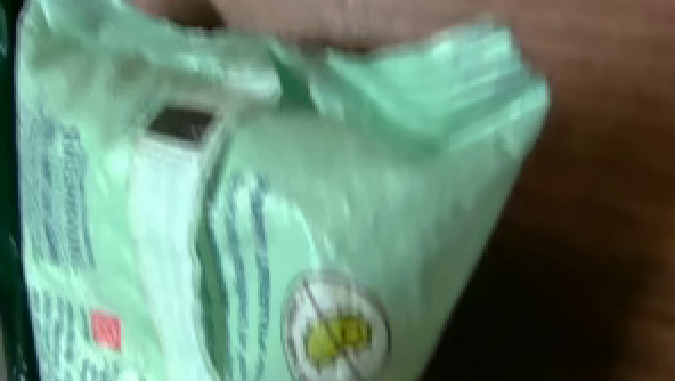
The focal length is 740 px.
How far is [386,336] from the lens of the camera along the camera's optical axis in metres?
0.08

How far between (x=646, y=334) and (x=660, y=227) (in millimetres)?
13

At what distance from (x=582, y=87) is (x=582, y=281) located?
0.078 feet

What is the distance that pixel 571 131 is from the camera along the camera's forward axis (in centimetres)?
9.0

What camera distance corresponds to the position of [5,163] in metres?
0.14

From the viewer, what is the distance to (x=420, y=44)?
3.83 inches

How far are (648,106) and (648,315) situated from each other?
2.5cm

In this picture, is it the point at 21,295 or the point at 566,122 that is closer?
the point at 566,122

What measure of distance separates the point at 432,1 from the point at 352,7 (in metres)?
0.01

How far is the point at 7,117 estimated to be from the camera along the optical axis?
135 millimetres

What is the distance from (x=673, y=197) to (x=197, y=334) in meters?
0.06

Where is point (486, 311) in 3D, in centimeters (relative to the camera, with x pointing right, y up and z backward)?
(2.0, -1.6, -10.1)

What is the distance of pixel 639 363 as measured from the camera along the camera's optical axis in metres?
0.09

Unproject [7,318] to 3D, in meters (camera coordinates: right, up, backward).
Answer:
(-0.068, -0.026, -0.147)

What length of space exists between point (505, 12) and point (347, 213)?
0.03 meters

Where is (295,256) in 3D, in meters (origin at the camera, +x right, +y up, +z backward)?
(-0.005, -0.007, -0.082)

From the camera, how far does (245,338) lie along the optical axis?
0.09 meters

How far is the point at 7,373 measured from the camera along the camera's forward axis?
0.15 m

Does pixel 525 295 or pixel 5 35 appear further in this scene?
pixel 5 35

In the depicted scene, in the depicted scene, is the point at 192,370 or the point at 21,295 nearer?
the point at 192,370

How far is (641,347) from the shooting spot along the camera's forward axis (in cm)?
9.1
